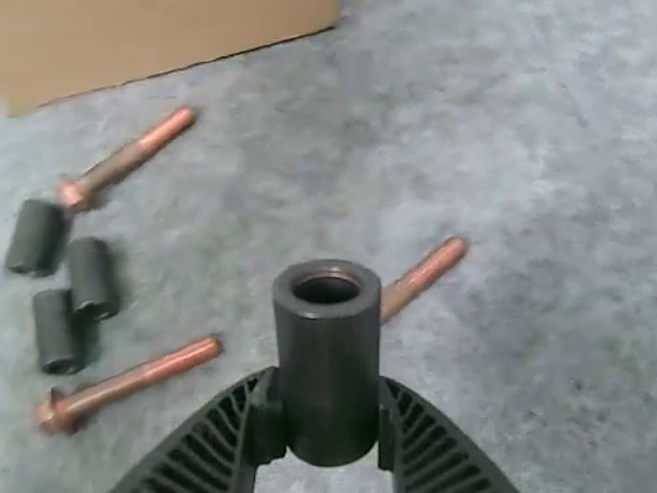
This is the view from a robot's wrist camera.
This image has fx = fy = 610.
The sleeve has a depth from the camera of 4.2 in.
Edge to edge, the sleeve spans 0.7 in.
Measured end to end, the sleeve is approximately 1.6 in.
